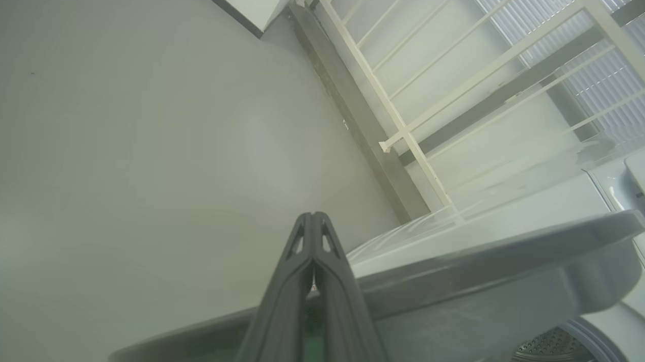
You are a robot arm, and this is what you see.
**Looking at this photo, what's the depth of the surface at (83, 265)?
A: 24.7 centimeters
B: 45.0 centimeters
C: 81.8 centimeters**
B

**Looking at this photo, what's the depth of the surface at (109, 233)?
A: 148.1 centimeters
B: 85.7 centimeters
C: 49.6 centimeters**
C

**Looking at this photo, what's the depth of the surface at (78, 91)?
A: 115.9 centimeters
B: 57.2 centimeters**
B

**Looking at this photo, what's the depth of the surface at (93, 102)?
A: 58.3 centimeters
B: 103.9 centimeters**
A

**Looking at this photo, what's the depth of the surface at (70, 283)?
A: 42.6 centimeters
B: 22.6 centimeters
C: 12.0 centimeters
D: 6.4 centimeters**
A

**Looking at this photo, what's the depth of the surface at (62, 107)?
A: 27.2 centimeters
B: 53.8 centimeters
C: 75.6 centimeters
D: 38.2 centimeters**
B

